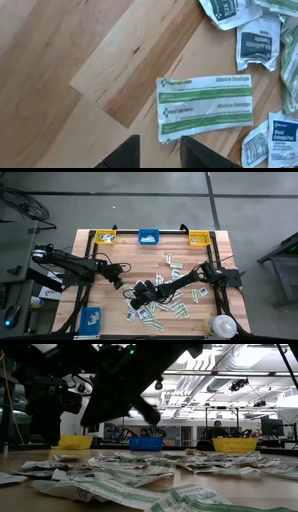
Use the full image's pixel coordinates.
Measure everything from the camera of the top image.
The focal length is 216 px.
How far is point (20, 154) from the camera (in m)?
0.107
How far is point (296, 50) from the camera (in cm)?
20.5
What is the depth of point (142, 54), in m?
0.132
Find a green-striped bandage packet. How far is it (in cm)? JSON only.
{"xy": [205, 106], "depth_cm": 16.1}
